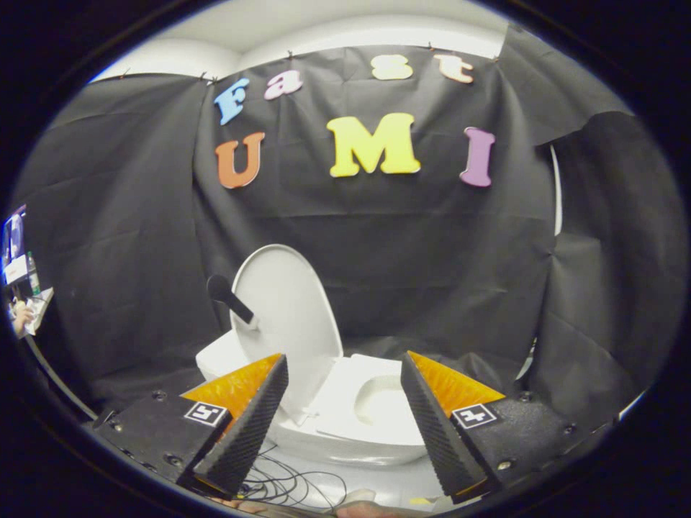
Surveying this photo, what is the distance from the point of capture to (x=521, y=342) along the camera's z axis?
2.515ft

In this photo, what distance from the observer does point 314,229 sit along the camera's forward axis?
3.639 ft

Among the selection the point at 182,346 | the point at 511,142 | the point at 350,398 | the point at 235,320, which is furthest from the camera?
the point at 182,346

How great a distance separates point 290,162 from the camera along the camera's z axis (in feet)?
3.450

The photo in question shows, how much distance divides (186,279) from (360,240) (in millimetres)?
1052

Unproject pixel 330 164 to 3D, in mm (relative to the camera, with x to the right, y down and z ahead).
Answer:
(-75, -506, 997)

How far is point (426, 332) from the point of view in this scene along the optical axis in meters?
1.105

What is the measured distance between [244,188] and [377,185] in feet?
2.444

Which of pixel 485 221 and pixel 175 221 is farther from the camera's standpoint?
pixel 175 221

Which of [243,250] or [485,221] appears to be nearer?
[485,221]

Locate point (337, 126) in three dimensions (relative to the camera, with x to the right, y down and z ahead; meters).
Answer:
(-0.045, -0.713, 0.923)

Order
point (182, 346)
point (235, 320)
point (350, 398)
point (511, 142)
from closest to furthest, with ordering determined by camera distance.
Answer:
point (235, 320) < point (350, 398) < point (511, 142) < point (182, 346)

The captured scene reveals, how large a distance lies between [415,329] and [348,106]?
133.9cm

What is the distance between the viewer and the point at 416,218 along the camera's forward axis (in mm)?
959

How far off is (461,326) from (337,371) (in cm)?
71.8

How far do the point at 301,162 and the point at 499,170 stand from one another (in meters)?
0.921

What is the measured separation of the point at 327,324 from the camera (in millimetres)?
691

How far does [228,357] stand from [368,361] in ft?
1.332

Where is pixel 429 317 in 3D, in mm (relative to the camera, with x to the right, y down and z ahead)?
(423, 340, 1087)

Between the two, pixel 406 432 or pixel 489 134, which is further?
pixel 489 134

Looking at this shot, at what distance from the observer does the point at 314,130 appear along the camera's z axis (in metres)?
0.963

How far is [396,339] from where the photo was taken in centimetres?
117.5

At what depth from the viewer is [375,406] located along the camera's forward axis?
45.2 centimetres
